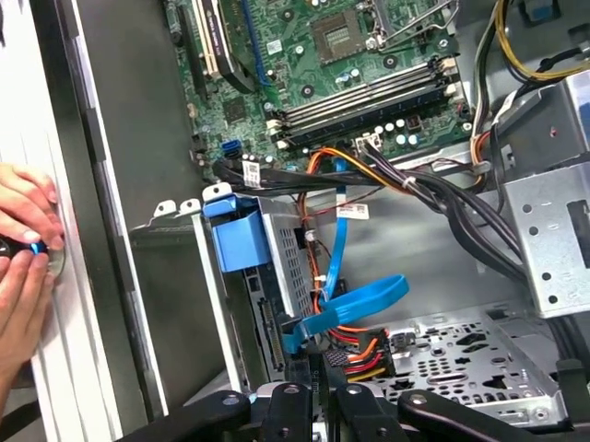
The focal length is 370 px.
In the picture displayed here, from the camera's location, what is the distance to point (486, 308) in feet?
1.026

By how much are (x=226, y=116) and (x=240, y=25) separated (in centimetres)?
8.2

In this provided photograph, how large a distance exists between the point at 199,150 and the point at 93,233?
0.171 metres

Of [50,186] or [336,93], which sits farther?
[50,186]

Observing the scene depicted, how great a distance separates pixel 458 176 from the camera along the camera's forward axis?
1.025 feet

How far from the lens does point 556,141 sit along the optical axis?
0.588 feet

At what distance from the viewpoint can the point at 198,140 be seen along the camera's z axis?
35.9 cm

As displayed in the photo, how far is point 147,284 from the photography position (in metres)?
0.246

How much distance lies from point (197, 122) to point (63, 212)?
0.215 meters

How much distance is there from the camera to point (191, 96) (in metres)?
0.368

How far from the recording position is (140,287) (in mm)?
207

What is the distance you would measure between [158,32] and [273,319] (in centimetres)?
30.3

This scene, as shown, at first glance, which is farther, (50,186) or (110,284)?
(50,186)

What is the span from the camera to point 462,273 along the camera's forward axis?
319mm

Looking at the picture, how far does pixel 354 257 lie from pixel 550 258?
0.642 ft

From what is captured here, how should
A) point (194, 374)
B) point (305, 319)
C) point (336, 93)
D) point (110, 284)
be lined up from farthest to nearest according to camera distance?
point (336, 93)
point (194, 374)
point (110, 284)
point (305, 319)

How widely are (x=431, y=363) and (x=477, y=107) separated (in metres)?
0.202

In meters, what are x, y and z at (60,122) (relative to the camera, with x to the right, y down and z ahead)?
(-0.136, -0.061, 0.211)

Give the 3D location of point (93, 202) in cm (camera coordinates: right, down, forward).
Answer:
(-11.3, -1.4, 20.5)

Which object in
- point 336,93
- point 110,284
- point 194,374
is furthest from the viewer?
point 336,93

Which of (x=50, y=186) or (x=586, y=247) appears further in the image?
(x=50, y=186)

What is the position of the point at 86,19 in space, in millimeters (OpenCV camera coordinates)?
(-128, -128, 223)

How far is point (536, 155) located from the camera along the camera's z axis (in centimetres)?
20.6
